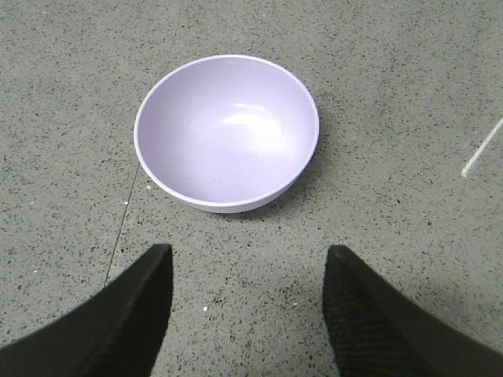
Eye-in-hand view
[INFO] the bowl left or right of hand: Left.
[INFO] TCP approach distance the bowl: 229 millimeters.
